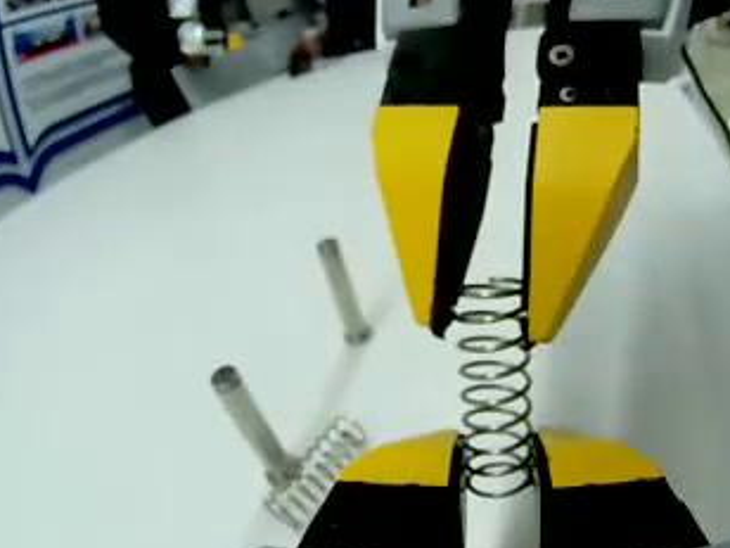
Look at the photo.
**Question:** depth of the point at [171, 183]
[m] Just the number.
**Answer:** 0.657

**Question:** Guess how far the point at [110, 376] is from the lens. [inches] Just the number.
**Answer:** 11.5

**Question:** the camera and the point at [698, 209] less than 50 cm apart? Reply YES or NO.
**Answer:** YES.

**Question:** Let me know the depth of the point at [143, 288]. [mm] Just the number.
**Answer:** 392

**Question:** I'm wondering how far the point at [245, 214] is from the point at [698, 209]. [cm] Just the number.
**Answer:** 39.2

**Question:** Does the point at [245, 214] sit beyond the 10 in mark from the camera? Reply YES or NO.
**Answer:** YES.

